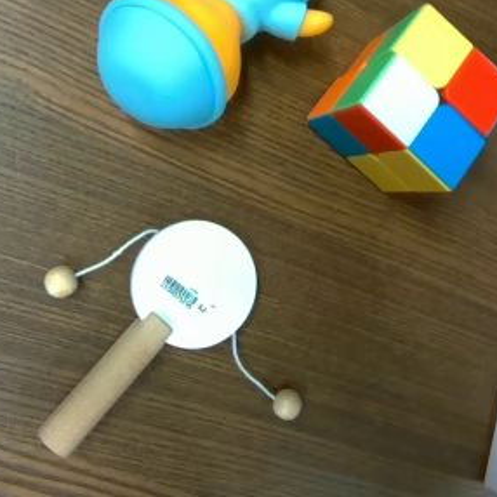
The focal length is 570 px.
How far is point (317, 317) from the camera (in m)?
0.24
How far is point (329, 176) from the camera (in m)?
0.25
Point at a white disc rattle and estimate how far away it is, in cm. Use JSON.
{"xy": [193, 277], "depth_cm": 22.1}
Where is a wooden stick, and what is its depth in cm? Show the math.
Position in the image: (66, 428)
Edge pixels: (49, 447), (161, 320)
Apparent size = √((161 - 49)² + (447 - 320)²) = 169 px
True size ≈ 5.8 cm
Distance = focal length · true size / apparent size = 570 · 5.8 / 169 = 19.6 cm
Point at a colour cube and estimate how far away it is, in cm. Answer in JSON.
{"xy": [405, 115], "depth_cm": 20.2}
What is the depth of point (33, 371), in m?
0.21
